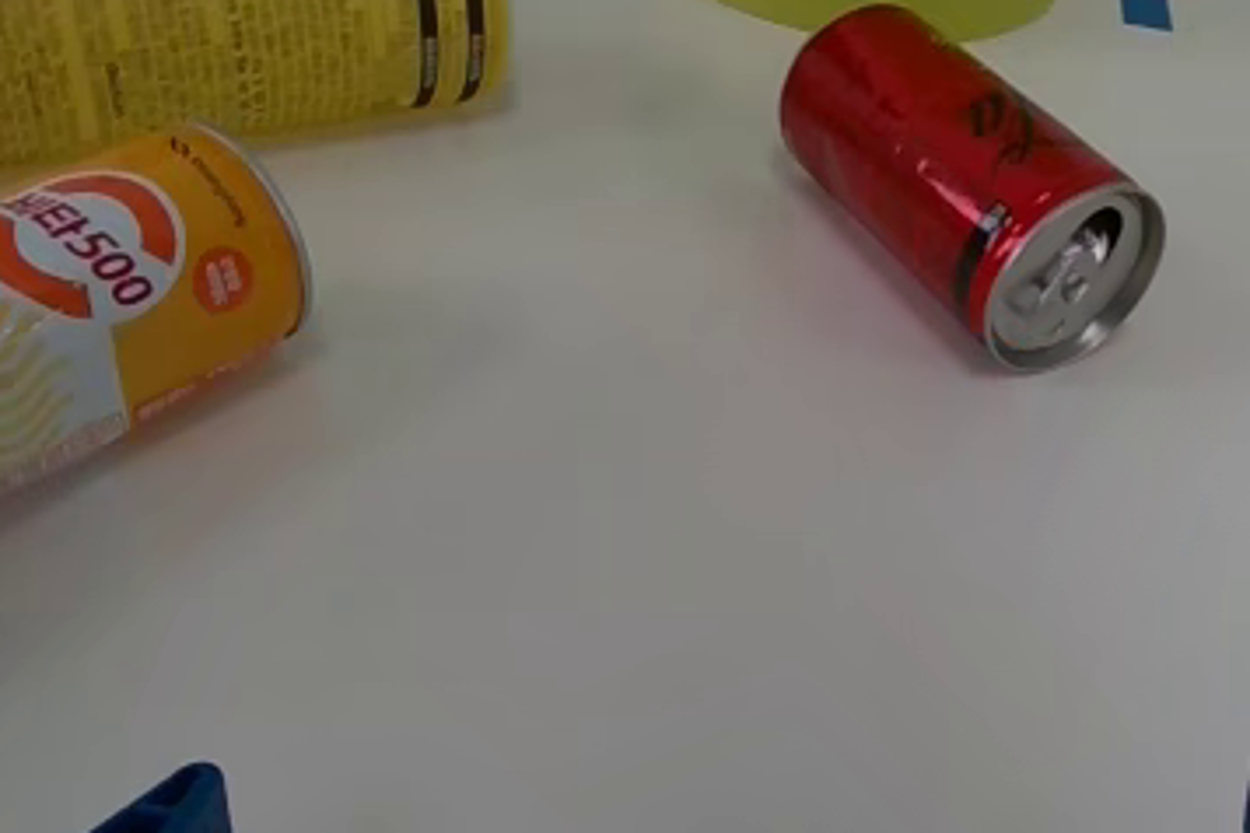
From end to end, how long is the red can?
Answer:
0.110 m.
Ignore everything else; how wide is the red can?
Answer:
0.050 m.
